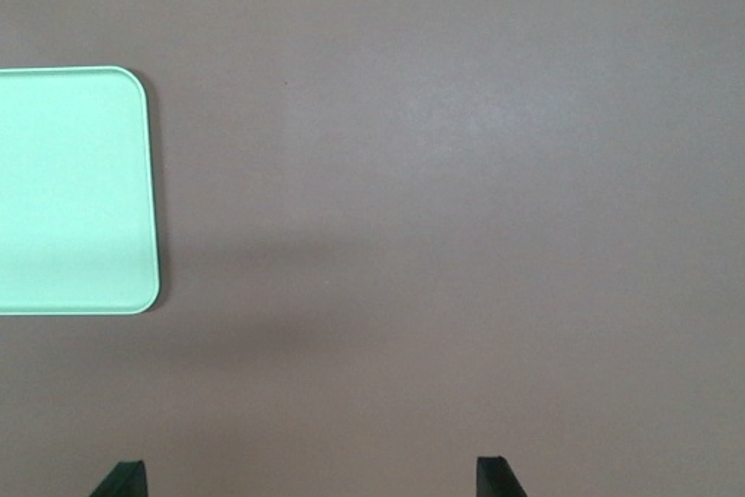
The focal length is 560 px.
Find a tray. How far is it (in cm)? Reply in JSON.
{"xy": [20, 195], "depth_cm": 60.9}
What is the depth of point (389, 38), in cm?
56.9
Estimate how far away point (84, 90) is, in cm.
58.7
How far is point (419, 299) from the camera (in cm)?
61.6
